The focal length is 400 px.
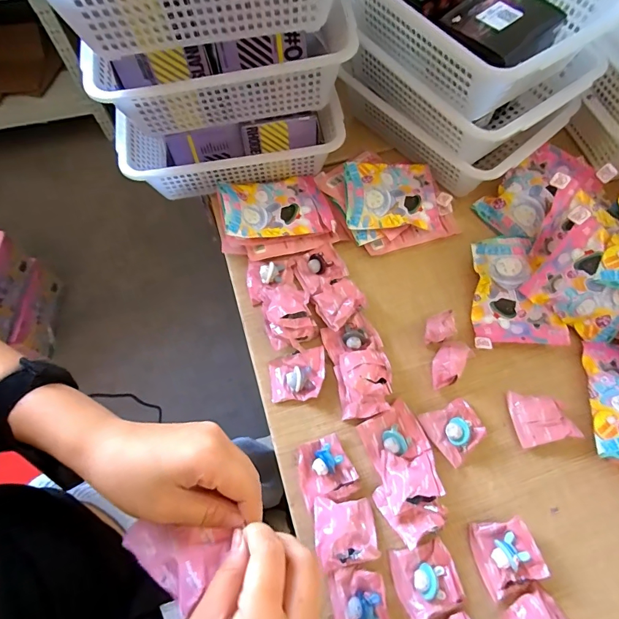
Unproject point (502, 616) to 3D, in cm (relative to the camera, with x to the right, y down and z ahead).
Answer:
(21.6, 34.5, 45.5)

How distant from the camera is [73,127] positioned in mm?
1717

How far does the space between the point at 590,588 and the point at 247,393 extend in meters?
1.021

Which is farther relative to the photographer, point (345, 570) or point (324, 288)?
point (324, 288)

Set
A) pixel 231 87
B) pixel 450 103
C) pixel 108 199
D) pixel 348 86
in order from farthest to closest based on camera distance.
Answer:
1. pixel 108 199
2. pixel 348 86
3. pixel 450 103
4. pixel 231 87

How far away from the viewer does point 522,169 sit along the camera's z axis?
0.672m

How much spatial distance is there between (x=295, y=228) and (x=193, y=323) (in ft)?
2.796

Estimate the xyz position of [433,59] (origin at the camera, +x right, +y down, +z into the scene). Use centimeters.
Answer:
(16.8, -33.8, 54.8)

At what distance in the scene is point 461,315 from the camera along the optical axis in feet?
2.010

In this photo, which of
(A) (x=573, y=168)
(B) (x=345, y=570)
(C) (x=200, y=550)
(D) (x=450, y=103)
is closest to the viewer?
(C) (x=200, y=550)

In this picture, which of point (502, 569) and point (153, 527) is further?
point (502, 569)

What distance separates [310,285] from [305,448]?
0.788 ft

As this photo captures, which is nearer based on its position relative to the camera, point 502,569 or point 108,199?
point 502,569

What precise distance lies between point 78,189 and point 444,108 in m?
1.611

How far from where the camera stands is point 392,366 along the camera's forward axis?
0.578 metres

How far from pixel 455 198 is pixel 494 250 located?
14.3 centimetres

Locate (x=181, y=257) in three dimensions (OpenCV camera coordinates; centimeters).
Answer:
(-47.8, -19.6, 151.5)

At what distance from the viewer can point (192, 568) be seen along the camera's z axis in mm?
247

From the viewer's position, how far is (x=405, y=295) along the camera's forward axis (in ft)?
2.085

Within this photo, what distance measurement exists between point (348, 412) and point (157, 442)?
0.331m

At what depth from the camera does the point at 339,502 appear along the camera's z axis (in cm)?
50.3

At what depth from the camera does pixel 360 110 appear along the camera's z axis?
0.753m

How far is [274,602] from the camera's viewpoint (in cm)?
20.4
